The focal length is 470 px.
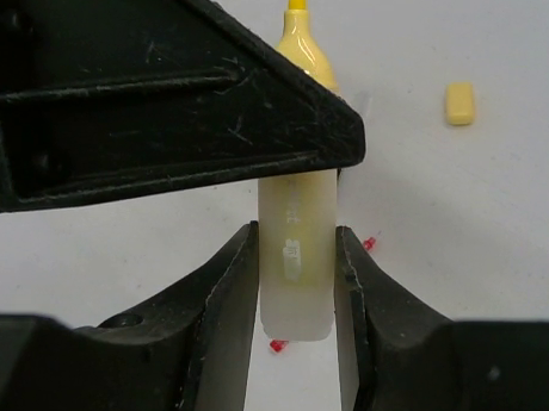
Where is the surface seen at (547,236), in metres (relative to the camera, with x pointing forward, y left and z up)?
(0.330, -0.203, -0.023)

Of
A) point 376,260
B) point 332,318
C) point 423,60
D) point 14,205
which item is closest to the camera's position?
point 14,205

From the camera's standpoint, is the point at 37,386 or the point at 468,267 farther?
the point at 468,267

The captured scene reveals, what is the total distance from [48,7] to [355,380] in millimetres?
100

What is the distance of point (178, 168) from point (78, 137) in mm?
24

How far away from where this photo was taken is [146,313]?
8.4 cm

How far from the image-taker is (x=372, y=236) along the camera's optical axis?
0.381 m

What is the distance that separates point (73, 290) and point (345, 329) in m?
0.425

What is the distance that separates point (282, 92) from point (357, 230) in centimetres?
29.1

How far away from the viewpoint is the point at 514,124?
15.12 inches

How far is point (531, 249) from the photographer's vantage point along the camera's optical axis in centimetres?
33.0

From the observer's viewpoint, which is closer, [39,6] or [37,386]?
[37,386]

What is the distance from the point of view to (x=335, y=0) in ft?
1.793

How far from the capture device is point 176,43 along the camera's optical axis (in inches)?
4.22

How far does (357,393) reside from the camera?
0.239ft

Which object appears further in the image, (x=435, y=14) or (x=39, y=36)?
(x=435, y=14)

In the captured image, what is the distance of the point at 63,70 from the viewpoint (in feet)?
0.354

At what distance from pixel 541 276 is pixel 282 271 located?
260 mm

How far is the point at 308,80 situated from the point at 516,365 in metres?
0.092

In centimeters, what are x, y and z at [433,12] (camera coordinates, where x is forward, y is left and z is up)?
(48.3, -17.2, 20.9)

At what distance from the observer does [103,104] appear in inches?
4.34

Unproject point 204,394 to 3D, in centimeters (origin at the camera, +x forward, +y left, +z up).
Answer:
(7.2, 1.0, -2.8)

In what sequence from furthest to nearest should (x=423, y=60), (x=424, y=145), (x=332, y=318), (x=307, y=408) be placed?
(x=423, y=60)
(x=424, y=145)
(x=307, y=408)
(x=332, y=318)
